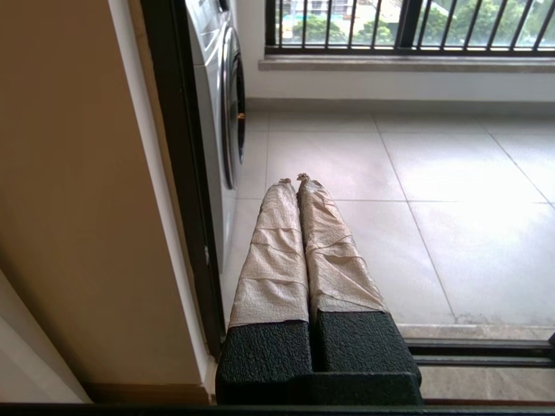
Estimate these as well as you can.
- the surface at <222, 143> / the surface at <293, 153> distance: 2.7 ft
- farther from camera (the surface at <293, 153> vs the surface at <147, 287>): the surface at <293, 153>
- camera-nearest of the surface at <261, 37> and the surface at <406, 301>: the surface at <406, 301>
